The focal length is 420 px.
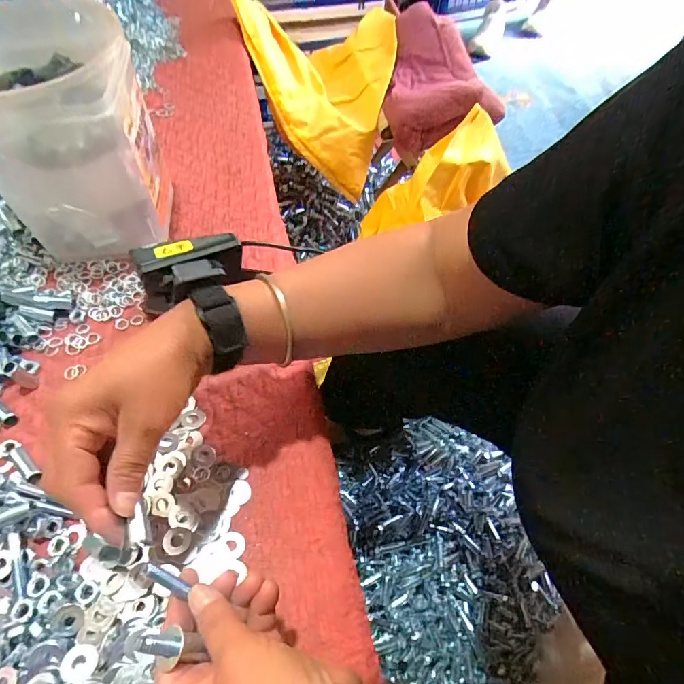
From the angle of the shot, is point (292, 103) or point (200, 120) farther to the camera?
point (292, 103)

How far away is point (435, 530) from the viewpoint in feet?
2.212

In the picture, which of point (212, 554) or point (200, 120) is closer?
point (212, 554)

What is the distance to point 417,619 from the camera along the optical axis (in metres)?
0.596

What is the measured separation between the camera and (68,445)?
223mm

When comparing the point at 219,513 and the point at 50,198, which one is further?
the point at 50,198

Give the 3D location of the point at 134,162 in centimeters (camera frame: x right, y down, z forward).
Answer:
(-20.7, -17.5, 43.7)

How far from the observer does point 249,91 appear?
2.397 feet

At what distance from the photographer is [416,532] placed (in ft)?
2.204

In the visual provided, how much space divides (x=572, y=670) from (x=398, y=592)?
29.2 centimetres

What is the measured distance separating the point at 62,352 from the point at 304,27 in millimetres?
1199

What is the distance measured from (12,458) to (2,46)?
16.34 inches

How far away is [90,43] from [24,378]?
1.070ft

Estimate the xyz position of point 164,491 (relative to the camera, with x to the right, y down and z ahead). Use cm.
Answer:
(-14.9, 12.7, 34.0)

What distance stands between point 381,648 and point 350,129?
0.894 m

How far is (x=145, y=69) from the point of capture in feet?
2.380

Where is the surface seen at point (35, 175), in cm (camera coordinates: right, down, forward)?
(-30.0, -15.9, 42.6)

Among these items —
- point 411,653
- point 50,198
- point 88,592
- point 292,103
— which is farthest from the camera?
point 292,103

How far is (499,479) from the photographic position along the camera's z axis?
2.524ft

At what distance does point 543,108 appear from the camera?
1.565 m

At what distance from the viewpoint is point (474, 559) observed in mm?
653

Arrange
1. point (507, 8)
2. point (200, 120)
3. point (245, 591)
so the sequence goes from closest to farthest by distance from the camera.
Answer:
point (245, 591) < point (200, 120) < point (507, 8)

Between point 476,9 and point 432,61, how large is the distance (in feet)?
3.366
